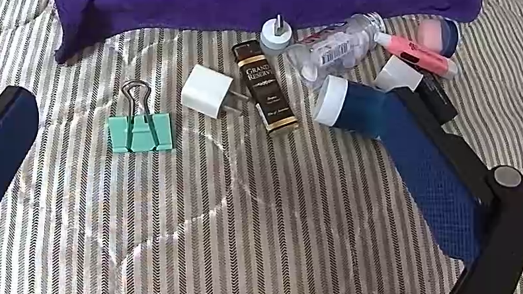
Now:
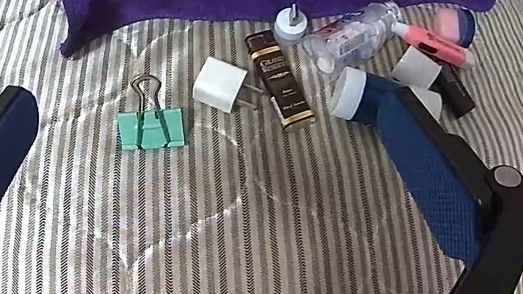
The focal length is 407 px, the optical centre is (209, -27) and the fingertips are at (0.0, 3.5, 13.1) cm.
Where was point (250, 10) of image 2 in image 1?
[240, 20]
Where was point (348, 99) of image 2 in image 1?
[330, 106]
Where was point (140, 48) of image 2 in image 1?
[131, 56]
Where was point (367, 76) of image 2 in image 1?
[349, 85]
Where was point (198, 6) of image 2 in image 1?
[189, 16]
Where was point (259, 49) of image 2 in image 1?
[245, 58]
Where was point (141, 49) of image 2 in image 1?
[132, 57]
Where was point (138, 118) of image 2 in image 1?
[128, 122]
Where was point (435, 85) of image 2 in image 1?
[417, 93]
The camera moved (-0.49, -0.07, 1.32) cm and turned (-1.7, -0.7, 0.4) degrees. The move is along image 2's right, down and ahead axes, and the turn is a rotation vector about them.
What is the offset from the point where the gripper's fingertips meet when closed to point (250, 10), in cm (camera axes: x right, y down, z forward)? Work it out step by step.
In image 1: (240, 20)
Lens distortion: small
Corrected for the turn = (240, 20) rotated by (1.7, 0.7, -0.4) degrees = (245, 8)
Disparity in x = 245 − 250 = -5 px, too small to triangulate
Estimated depth ≈ 31.1 cm
Right of the camera = (x − centre x) × depth / focal length = (250 − 209) × 31.1 / 407 = 3.1 cm
Down from the camera = (y − centre y) × depth / focal length = (10 − (-27)) × 31.1 / 407 = 2.8 cm
From the fingertips = (right, down, depth) − fingertips = (3.1, 2.8, 31.1) − (0.0, 3.5, 13.1) = (3.1, -0.7, 18.0) cm
Would the fingertips close on that exact spot? no
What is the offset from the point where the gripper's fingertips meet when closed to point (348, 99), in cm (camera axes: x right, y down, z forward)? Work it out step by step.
In image 1: (330, 106)
Lens distortion: too large to triangulate
Estimated depth ≈ 24.7 cm
Right of the camera ≈ 9.1 cm
Down from the camera ≈ 8.3 cm
From the fingertips = (right, down, depth) − fingertips = (9.1, 8.3, 24.7) − (0.0, 3.5, 13.1) = (9.1, 4.8, 11.6) cm
Would the fingertips close on that exact spot? no
